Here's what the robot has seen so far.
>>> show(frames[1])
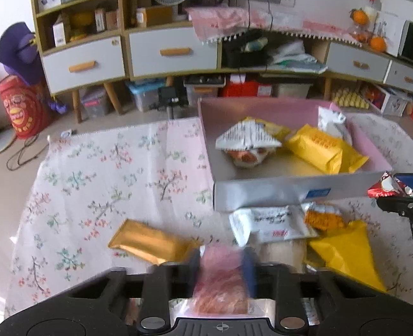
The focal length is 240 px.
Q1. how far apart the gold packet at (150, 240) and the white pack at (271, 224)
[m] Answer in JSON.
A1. {"result_m": 0.121}

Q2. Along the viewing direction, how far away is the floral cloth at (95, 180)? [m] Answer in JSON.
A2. {"result_m": 0.310}

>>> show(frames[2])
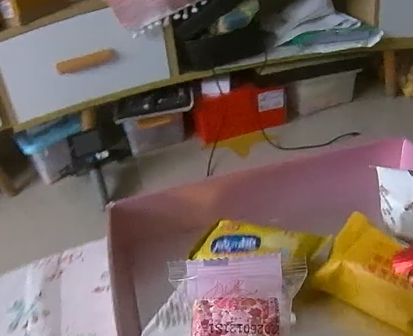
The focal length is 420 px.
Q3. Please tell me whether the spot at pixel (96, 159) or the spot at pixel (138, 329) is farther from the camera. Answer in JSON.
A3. {"result": "spot at pixel (96, 159)"}

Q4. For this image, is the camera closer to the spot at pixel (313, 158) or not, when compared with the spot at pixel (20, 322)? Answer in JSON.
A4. {"result": false}

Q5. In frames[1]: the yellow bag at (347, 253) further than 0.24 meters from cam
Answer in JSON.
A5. {"result": false}

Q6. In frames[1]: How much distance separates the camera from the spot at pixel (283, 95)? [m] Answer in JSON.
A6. {"result_m": 1.150}

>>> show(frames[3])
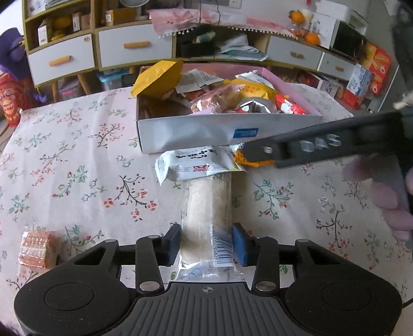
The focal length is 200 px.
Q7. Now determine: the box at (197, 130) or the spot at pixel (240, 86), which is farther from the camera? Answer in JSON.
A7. {"result": "spot at pixel (240, 86)"}

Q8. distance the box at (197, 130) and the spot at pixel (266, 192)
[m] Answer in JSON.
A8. {"result_m": 0.100}

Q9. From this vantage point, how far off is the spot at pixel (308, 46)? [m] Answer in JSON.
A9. {"result_m": 1.007}

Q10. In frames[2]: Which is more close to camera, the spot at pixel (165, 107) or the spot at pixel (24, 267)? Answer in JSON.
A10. {"result": "spot at pixel (24, 267)"}

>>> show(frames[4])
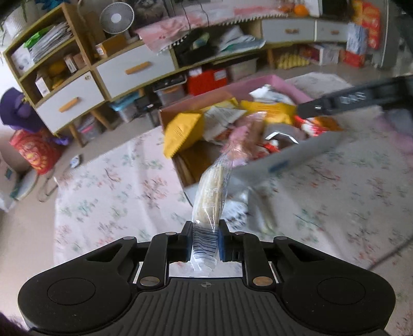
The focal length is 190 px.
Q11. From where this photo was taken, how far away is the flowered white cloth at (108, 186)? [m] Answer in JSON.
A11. {"result_m": 0.310}

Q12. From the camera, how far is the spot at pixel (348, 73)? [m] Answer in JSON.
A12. {"result_m": 1.022}

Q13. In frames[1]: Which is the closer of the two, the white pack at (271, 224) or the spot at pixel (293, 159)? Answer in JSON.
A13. {"result": "white pack at (271, 224)"}

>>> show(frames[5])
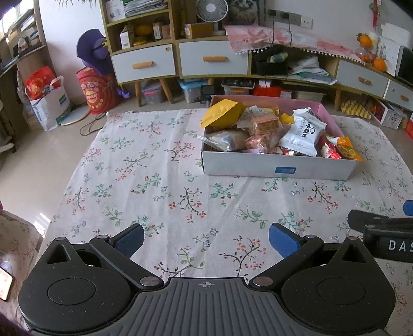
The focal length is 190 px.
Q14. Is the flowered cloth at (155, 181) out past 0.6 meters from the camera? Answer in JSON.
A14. {"result": false}

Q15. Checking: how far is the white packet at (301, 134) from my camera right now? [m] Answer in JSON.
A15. {"result_m": 0.271}

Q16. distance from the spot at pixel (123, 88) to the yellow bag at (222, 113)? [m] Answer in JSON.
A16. {"result_m": 1.075}

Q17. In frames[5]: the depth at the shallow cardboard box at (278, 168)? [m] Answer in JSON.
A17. {"result_m": 0.267}

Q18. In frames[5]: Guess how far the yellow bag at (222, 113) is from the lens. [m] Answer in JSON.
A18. {"result_m": 0.291}

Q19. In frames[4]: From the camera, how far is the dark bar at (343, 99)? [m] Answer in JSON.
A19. {"result_m": 0.120}

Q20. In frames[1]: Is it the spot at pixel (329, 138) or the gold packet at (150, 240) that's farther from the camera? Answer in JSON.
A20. {"result": "spot at pixel (329, 138)"}

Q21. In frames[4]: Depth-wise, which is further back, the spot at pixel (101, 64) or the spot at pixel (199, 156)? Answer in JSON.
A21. {"result": "spot at pixel (101, 64)"}

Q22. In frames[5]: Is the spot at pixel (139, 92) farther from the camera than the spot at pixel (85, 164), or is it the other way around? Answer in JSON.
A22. {"result": "spot at pixel (139, 92)"}

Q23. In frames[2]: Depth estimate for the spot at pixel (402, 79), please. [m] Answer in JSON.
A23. {"result_m": 1.224}

